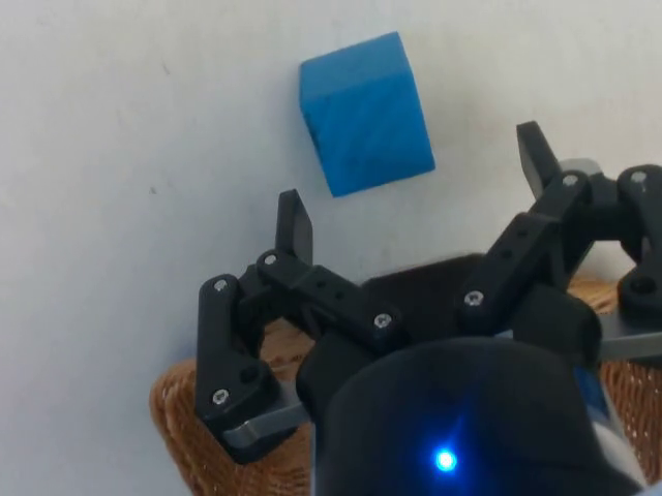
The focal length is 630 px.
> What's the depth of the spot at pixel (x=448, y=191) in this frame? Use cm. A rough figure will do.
34
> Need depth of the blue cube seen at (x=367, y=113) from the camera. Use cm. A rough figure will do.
26
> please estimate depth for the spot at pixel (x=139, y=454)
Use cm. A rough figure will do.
47
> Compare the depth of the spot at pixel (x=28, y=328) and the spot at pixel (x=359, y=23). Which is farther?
spot at pixel (x=28, y=328)
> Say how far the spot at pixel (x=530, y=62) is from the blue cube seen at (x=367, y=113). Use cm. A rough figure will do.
10
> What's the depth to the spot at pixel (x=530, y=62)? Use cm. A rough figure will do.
30
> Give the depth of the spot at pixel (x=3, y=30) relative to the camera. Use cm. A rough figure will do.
30
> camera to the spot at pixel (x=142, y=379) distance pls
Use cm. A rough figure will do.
43
